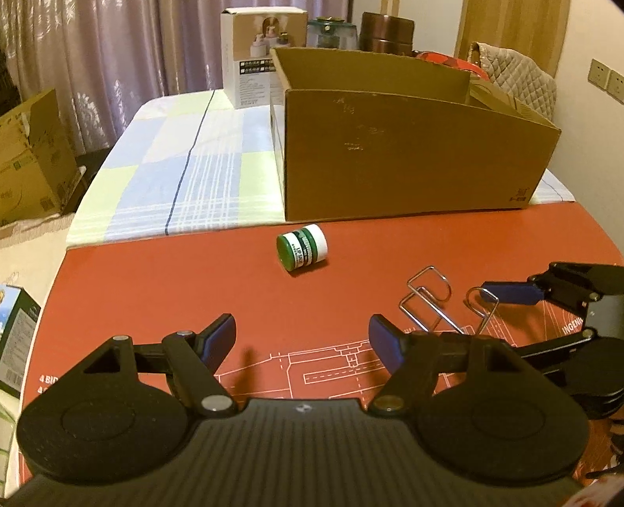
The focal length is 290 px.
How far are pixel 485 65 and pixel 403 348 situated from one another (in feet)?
2.556

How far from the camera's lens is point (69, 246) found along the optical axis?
238 mm

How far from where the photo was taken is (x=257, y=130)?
0.408 meters

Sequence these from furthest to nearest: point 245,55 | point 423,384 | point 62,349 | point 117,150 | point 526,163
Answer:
point 245,55 > point 117,150 > point 526,163 > point 62,349 > point 423,384

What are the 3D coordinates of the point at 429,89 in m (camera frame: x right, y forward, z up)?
(0.189, 0.387, 0.258)

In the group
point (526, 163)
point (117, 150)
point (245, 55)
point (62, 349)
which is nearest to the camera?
point (62, 349)

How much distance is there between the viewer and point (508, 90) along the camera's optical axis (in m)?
0.581

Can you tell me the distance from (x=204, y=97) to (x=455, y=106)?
0.498m

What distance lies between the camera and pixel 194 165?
13.19 inches

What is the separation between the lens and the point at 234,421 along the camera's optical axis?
5.4 centimetres

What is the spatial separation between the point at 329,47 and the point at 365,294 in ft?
1.477

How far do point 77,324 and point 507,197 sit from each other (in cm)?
47.6

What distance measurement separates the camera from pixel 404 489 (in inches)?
1.43

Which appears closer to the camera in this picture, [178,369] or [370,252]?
[178,369]

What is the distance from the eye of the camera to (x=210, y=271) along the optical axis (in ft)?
0.769

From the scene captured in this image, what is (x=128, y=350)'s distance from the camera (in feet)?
0.253

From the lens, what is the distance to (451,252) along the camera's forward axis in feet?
0.873

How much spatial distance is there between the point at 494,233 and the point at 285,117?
0.259 meters

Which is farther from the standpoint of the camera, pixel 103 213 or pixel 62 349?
pixel 103 213

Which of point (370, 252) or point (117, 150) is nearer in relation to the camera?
point (370, 252)

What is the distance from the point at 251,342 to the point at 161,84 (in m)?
1.401

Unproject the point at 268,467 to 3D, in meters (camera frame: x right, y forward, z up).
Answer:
(-0.008, 0.042, -0.039)

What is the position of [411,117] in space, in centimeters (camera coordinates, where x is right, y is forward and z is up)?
(8.1, 20.9, 10.8)
